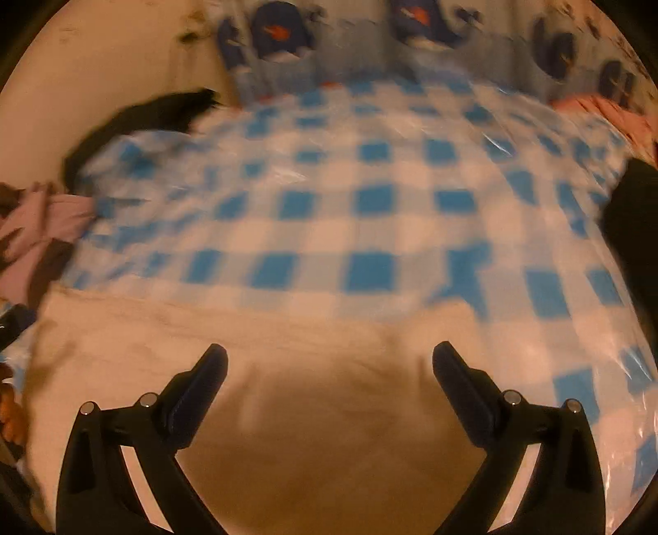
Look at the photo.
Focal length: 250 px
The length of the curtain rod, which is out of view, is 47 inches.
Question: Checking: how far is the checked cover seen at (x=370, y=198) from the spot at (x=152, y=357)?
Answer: 32.6 centimetres

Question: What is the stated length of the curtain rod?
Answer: 47 inches

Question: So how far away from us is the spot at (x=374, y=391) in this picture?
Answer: 17.5 centimetres

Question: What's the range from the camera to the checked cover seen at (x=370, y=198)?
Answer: 33.3 centimetres

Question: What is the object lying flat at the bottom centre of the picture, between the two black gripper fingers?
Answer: A piece of cream-coloured fabric

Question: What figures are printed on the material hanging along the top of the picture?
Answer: Dark blue whale-like figures

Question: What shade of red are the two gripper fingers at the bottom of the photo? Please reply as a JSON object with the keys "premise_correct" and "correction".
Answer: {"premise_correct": false, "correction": "The gripper fingers are black, not red."}

